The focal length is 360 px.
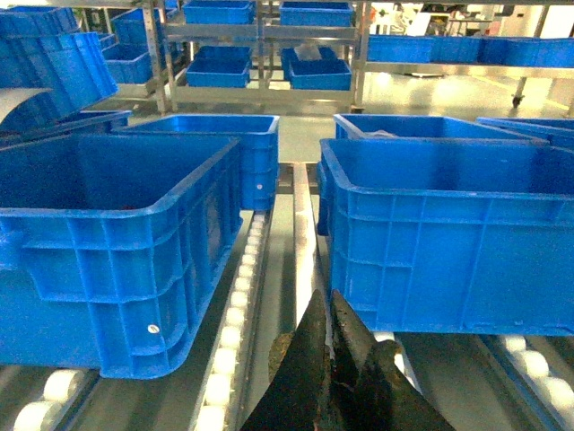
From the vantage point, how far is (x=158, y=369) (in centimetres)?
32.8

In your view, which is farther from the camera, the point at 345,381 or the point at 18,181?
the point at 18,181

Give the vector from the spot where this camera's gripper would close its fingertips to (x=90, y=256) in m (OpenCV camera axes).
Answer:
(-0.170, 0.003, 0.183)

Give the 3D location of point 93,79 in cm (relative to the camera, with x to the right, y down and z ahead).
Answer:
(-52.0, -37.0, 92.8)

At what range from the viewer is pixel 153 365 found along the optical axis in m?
0.33

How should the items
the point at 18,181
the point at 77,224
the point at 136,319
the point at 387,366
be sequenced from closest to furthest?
the point at 387,366 < the point at 77,224 < the point at 136,319 < the point at 18,181

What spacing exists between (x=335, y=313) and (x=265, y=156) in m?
0.66

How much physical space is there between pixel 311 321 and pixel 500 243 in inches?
13.38

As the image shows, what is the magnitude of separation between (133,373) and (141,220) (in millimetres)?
149

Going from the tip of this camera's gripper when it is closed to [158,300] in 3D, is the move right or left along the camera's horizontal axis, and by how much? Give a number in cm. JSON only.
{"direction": "left", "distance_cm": 12.5}

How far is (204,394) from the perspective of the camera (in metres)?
0.33

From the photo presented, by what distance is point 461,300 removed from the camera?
0.39 m

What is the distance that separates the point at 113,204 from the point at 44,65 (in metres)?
0.34

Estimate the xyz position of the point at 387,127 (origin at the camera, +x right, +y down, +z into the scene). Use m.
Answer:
(0.274, -0.291, 1.097)

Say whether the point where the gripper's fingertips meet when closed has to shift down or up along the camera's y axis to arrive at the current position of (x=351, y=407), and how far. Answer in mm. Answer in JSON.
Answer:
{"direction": "down", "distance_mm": 19}

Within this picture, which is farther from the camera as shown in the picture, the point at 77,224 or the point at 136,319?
the point at 136,319

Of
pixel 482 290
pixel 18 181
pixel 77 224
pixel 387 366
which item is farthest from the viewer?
pixel 18 181

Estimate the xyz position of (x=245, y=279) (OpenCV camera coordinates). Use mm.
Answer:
(-73, 81, 520)

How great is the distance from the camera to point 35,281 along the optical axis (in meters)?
0.29

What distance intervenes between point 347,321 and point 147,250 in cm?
23.9

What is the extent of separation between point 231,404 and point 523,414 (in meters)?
0.30

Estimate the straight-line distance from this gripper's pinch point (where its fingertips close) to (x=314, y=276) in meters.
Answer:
0.42

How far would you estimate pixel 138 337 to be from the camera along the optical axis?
0.32 meters

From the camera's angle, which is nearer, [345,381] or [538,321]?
[345,381]

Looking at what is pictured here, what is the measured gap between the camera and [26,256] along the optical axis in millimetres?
280

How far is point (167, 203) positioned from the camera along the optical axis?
29.4 cm

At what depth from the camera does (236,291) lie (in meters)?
0.49
